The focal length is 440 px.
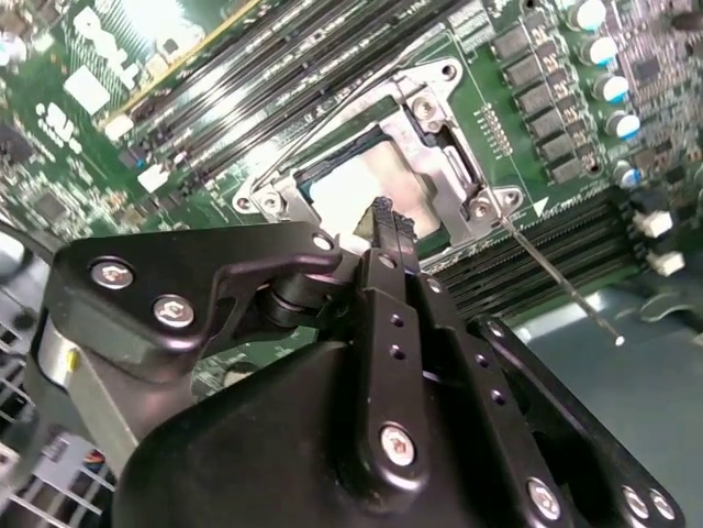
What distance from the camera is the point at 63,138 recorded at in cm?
17.1

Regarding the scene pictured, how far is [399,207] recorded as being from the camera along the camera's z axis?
0.17 meters

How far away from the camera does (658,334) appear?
0.17 m

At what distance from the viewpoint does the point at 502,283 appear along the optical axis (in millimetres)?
194

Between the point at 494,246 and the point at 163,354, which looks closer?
the point at 163,354

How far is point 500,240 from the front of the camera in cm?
18.6

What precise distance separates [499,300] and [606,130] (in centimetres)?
8.2

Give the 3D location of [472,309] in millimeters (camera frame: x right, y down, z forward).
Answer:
(57, 22, 202)

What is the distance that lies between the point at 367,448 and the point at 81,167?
0.574ft

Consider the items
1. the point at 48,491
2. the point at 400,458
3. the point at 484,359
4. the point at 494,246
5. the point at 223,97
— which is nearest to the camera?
the point at 400,458

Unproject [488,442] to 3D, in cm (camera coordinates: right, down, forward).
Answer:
(2.3, 3.0, 7.2)

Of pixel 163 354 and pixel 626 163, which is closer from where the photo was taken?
pixel 163 354

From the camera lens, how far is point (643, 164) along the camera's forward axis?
0.536ft

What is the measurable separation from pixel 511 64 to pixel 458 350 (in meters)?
0.11

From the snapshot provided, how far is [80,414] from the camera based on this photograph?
0.07m

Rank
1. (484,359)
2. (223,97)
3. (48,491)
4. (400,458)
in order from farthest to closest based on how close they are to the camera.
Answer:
1. (48,491)
2. (223,97)
3. (484,359)
4. (400,458)

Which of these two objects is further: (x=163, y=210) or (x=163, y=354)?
(x=163, y=210)

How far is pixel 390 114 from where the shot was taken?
0.15m

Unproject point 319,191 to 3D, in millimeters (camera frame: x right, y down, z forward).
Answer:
(-12, -27, 170)

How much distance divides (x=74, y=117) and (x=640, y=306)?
0.24 metres

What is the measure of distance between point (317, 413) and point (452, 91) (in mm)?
127

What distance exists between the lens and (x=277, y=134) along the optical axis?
0.540 feet

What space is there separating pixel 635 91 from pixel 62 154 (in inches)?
8.65
